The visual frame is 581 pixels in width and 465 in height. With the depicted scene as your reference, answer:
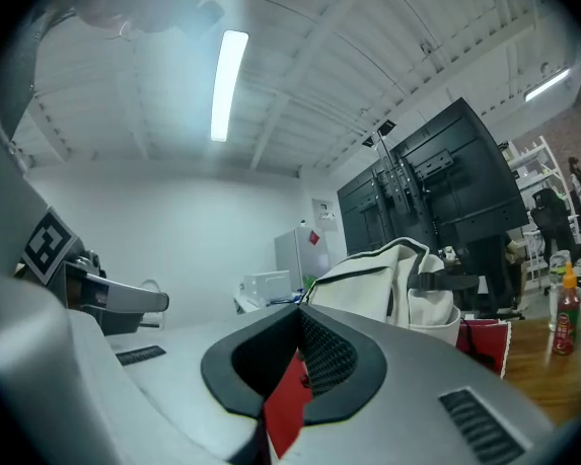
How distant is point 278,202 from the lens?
261.4 centimetres

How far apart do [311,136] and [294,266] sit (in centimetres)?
206.8

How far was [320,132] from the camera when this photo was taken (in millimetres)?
2167

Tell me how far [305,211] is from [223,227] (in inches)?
56.11

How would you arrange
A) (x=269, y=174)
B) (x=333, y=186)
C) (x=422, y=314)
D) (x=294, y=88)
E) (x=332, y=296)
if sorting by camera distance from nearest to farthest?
(x=422, y=314)
(x=332, y=296)
(x=294, y=88)
(x=269, y=174)
(x=333, y=186)

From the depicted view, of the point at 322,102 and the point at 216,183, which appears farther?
the point at 216,183

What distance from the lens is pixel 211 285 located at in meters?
1.893

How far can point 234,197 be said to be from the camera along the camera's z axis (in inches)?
91.81

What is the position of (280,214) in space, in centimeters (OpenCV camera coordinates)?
(-17.2, -30.7, 256.7)

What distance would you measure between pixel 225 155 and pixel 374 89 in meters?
2.523

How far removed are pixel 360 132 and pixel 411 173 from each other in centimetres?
180.3

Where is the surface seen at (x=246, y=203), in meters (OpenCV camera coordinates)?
(-0.699, -0.465, 2.385)

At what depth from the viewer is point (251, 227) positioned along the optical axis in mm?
2316

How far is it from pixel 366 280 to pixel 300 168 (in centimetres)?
299.2

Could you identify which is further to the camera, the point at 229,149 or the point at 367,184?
the point at 229,149

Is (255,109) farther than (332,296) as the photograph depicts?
Yes

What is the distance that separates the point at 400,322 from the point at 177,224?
8.025 feet

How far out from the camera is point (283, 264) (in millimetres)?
2121

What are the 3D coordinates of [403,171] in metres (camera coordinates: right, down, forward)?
(0.602, -0.324, 0.666)

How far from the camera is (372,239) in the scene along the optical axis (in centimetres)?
101.9

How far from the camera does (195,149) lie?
2102 mm

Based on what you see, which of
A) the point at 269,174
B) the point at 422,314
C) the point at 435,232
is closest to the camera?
the point at 422,314

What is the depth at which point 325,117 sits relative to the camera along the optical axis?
6.154ft
